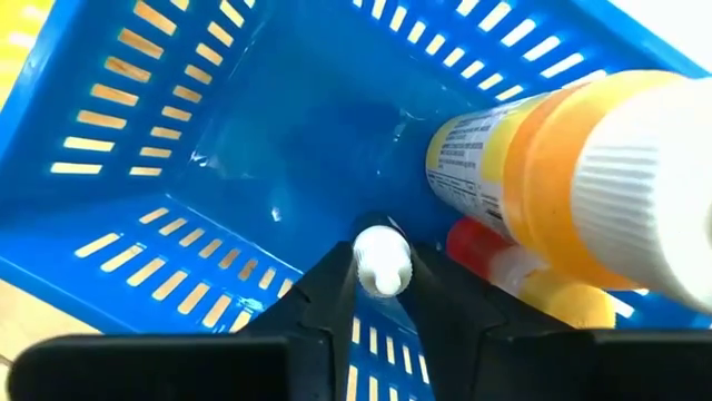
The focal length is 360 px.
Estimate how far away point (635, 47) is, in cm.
7.6
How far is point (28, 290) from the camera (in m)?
0.079
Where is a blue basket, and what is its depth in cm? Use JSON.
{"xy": [218, 124], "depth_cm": 12.7}
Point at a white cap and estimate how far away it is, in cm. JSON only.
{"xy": [641, 189], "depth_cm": 4.1}
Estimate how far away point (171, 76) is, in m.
0.103
